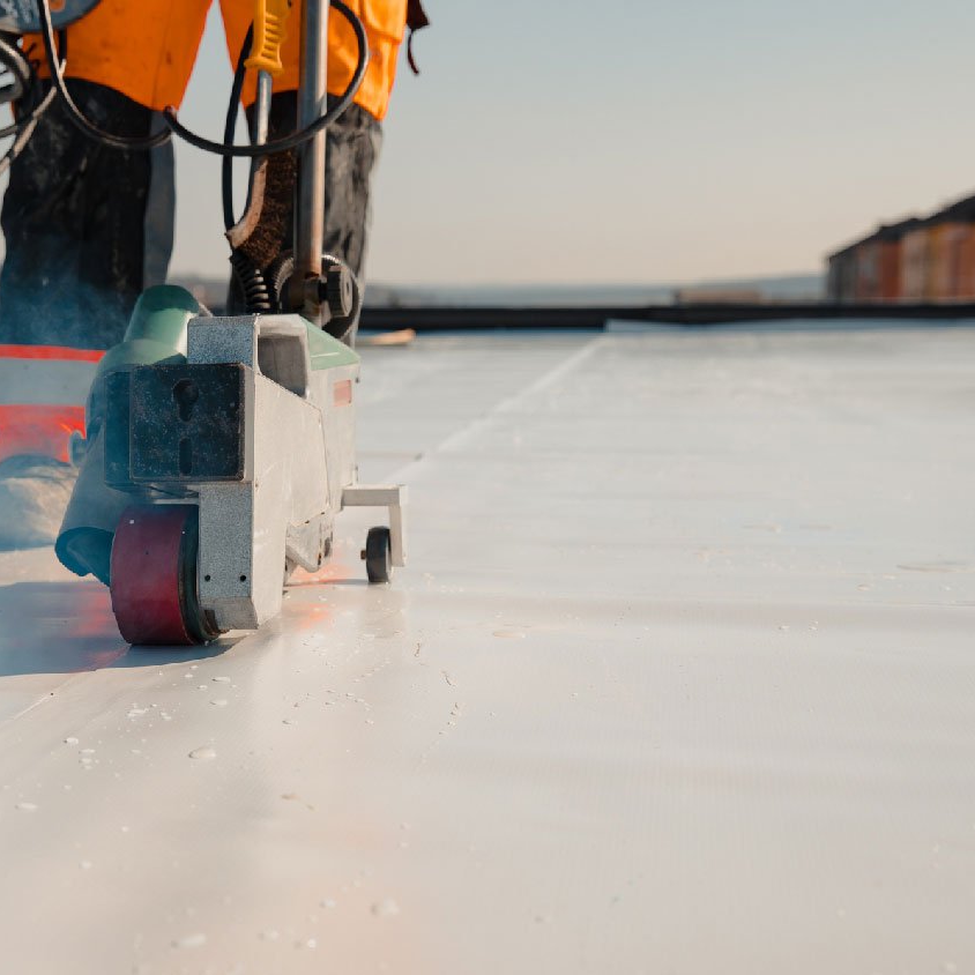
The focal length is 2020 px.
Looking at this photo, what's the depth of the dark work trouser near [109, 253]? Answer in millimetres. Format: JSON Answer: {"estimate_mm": 2761}
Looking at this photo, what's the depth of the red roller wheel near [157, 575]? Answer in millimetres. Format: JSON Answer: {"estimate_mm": 2099}
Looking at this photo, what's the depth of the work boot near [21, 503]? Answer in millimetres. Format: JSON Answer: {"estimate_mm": 2697}
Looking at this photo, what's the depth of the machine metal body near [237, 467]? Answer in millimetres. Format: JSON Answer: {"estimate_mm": 2031}
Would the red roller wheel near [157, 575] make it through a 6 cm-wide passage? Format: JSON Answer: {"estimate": false}
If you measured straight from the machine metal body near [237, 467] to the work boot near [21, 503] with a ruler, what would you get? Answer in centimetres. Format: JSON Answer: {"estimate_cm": 73.4}
